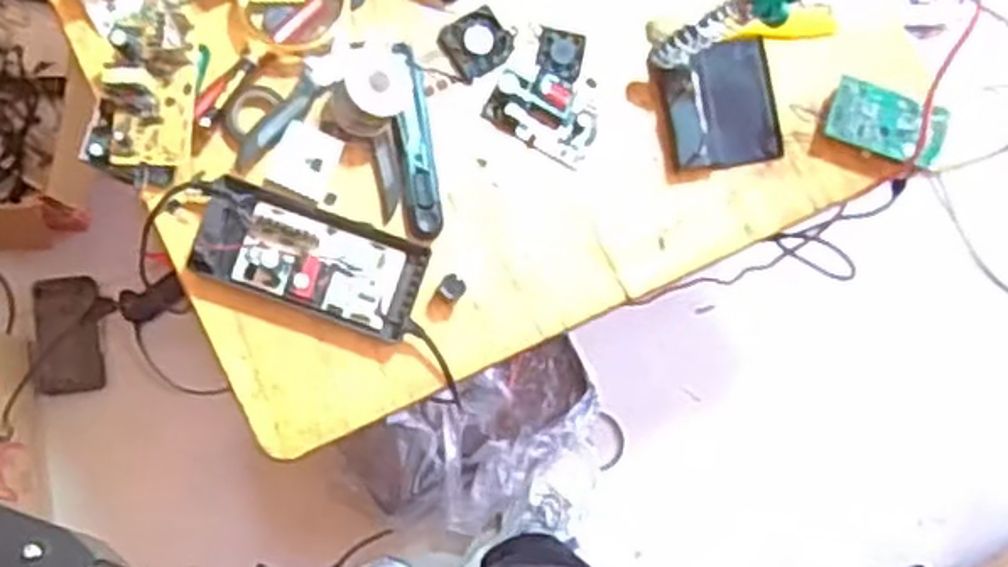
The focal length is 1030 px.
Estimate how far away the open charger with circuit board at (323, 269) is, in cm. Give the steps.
Opposite edges: (200, 220), (416, 296)
Physical size ≈ 18.5 cm
Size in pixels = √((416 − 200)² + (296 − 220)²) = 229 px
Depth = focal length × physical size ÷ size in pixels = 1030 × 18.5 ÷ 229 = 83.2 cm
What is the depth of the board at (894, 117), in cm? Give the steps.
Opposite edges: (827, 104), (943, 144)
Physical size ≈ 10.4 cm
Size in pixels = √((943 − 827)² + (144 − 104)²) = 123 px
Depth = focal length × physical size ÷ size in pixels = 1030 × 10.4 ÷ 123 = 87.1 cm
